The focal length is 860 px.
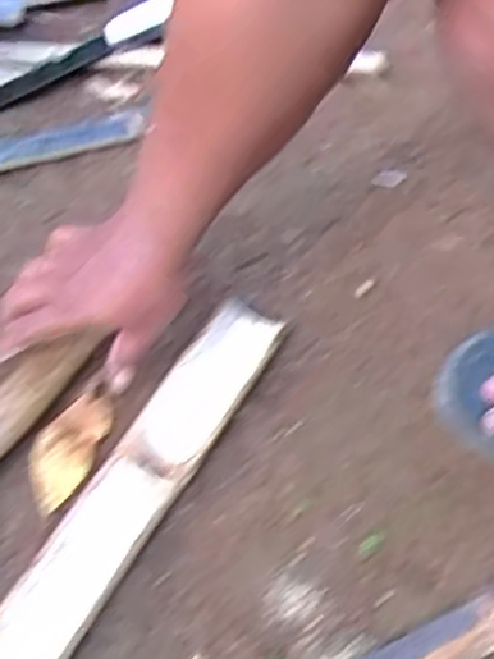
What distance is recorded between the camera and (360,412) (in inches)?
25.96

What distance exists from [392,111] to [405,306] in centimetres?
25.3

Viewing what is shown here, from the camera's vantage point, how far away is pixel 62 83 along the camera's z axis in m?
0.853

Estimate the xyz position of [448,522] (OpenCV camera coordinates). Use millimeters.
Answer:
(141, 135, 618)

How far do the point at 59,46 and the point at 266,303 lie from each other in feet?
1.209

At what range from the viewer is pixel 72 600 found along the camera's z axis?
542mm

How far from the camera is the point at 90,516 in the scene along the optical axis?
1.874ft

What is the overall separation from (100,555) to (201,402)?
0.131 meters

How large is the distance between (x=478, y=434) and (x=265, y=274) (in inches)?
8.61

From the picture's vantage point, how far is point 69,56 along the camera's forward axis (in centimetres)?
86.4

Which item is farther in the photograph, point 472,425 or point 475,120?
point 475,120

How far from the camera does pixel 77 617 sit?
1.764 feet

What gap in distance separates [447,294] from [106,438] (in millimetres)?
312

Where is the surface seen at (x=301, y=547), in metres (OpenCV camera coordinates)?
(0.037, 0.149, 0.602)

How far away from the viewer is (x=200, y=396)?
62.9 cm

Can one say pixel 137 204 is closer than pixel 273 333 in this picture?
Yes

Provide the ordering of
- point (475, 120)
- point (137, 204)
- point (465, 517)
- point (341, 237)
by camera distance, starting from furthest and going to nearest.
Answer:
point (475, 120), point (341, 237), point (465, 517), point (137, 204)

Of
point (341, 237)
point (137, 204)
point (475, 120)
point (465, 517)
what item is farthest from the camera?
point (475, 120)

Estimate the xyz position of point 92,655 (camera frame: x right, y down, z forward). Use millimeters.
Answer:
(-97, 205, 547)

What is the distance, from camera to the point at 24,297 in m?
0.598

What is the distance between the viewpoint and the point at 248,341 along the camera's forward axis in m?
0.663

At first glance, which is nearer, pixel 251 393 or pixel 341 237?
pixel 251 393

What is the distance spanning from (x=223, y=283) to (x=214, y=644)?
0.961ft
